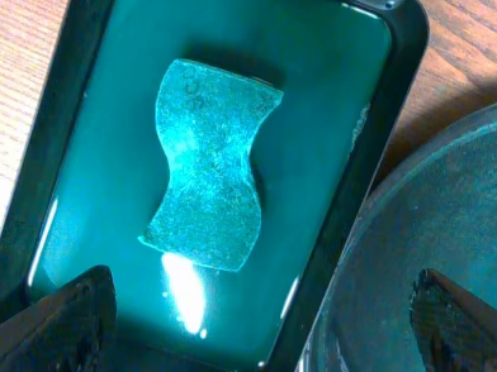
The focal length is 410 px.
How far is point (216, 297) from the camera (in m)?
0.277
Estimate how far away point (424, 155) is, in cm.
25.8
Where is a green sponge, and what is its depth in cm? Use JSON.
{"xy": [217, 104], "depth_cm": 23.1}
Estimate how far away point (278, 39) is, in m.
0.257
